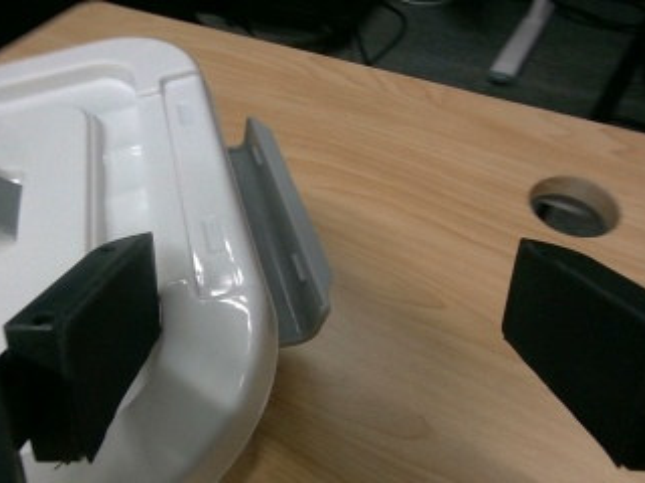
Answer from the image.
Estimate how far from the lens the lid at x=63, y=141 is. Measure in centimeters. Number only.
14
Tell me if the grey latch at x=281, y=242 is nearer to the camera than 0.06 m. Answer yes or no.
no
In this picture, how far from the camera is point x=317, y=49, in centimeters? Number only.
155
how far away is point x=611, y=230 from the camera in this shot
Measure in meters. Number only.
0.26
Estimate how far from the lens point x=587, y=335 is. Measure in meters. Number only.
0.08
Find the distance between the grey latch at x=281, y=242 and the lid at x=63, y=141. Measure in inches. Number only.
3
